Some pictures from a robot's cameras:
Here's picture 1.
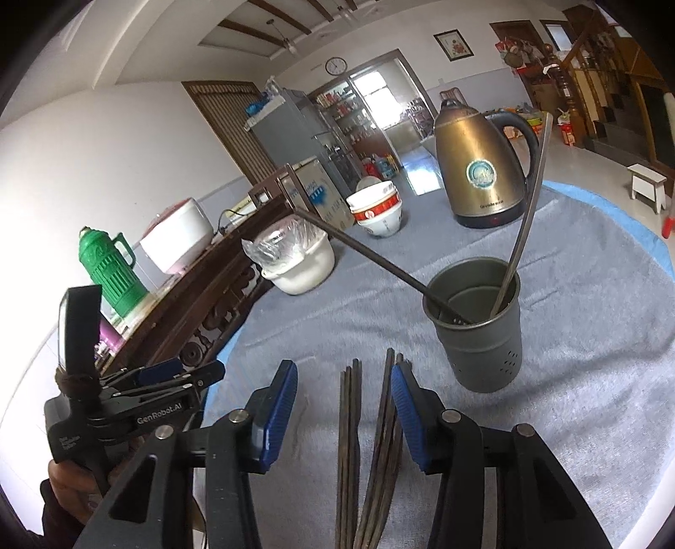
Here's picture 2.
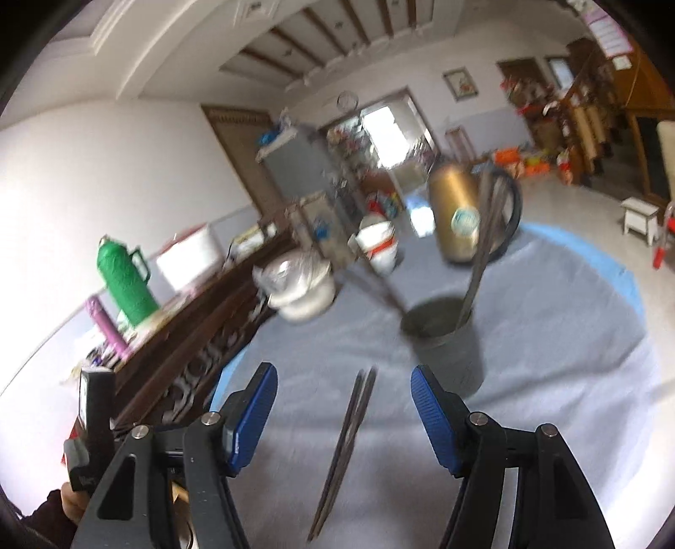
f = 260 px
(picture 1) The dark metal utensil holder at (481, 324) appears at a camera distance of 0.154 metres.
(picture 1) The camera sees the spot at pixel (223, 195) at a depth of 2.019 metres.
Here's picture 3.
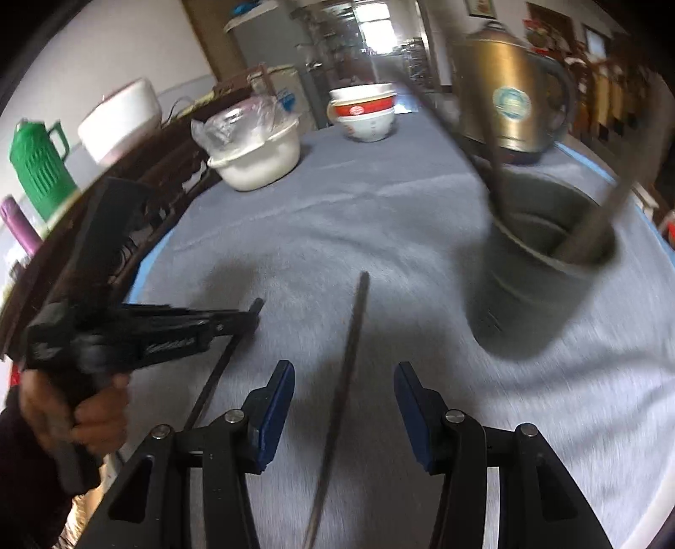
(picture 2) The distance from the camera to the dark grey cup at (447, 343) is 0.221 metres.
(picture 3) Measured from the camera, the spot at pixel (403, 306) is 0.200 metres away.
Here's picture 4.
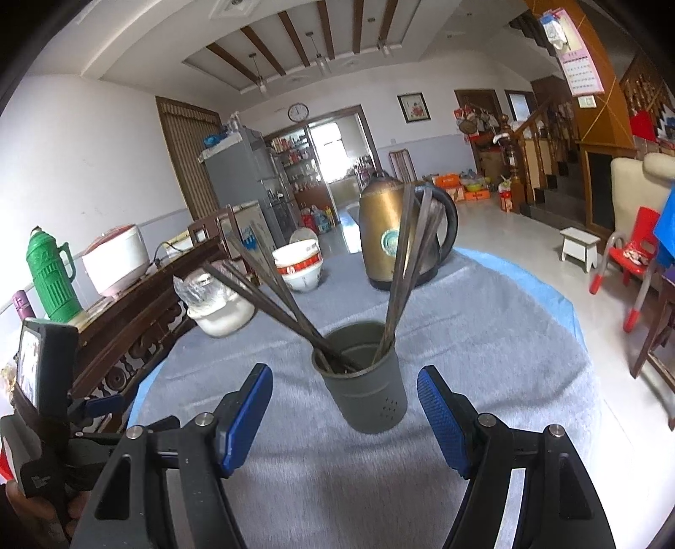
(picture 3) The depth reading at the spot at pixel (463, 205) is 0.256 metres.
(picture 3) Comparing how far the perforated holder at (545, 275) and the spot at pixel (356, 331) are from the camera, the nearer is the perforated holder at (545, 275).
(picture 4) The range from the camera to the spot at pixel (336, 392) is 0.234 metres.
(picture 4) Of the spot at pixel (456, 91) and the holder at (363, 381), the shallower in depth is the holder at (363, 381).
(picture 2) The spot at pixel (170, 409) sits 0.471 metres from the camera.
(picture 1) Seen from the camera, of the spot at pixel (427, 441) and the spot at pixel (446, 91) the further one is the spot at pixel (446, 91).
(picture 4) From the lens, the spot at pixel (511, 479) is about 0.148 metres away.
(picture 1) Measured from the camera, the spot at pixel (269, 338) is 0.514 metres away.
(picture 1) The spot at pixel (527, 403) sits 0.170 metres from the camera.
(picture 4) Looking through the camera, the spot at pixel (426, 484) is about 0.181 metres away.
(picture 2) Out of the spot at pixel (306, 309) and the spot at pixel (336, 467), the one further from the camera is the spot at pixel (306, 309).
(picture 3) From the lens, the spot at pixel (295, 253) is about 0.275 metres away.
